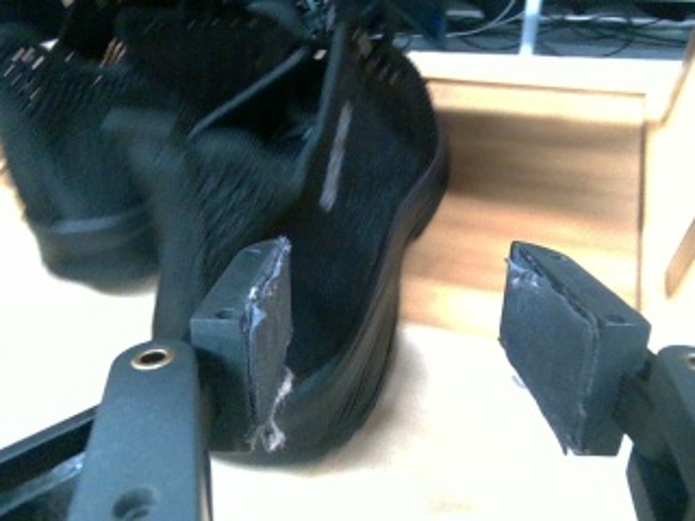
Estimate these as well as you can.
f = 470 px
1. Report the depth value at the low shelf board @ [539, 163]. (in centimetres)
27.3
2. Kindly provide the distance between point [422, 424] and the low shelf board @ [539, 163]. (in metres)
0.170
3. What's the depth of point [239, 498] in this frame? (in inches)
7.2
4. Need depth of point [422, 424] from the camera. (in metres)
0.190
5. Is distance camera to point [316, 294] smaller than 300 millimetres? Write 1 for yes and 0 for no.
1
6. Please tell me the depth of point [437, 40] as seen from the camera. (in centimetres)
164.5
